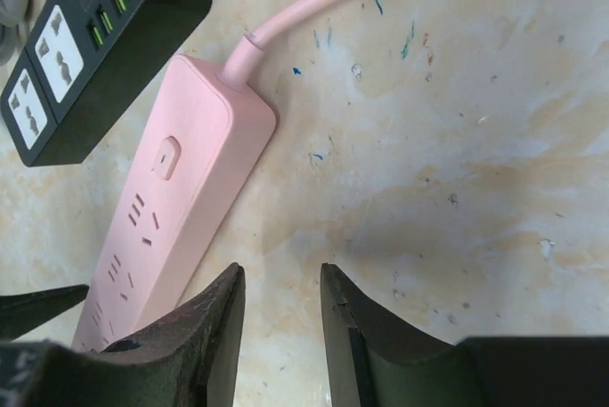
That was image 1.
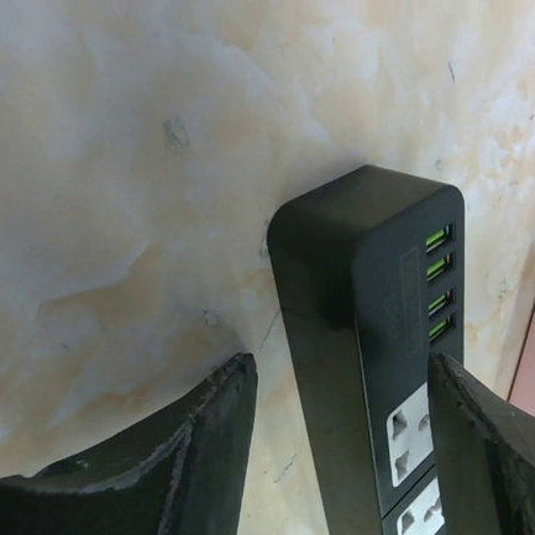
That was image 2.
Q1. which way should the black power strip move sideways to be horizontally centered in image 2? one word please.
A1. left

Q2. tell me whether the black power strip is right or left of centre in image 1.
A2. left

